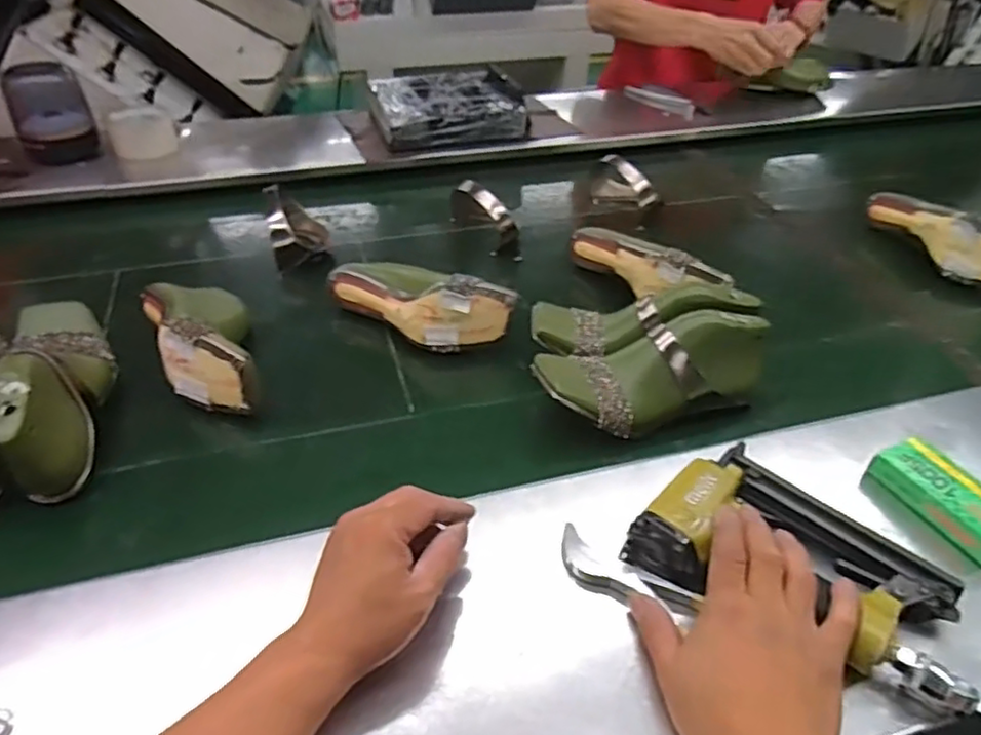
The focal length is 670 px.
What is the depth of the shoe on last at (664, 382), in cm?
64.8
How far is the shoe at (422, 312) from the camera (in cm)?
75.6
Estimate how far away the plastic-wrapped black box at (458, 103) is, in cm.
117.2
